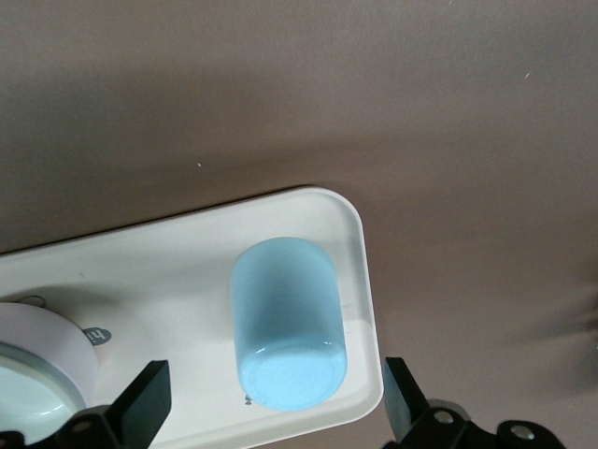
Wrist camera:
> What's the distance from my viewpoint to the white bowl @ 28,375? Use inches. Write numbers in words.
Eight inches
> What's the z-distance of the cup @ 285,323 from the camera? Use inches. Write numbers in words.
Seven inches
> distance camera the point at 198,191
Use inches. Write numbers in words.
Nine inches
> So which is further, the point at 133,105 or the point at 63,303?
The point at 63,303
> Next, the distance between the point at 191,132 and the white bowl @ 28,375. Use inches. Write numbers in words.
Six inches
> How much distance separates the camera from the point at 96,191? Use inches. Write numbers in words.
Eight inches
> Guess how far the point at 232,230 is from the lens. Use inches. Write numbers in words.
Nine inches
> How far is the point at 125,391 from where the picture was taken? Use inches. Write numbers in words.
Five inches
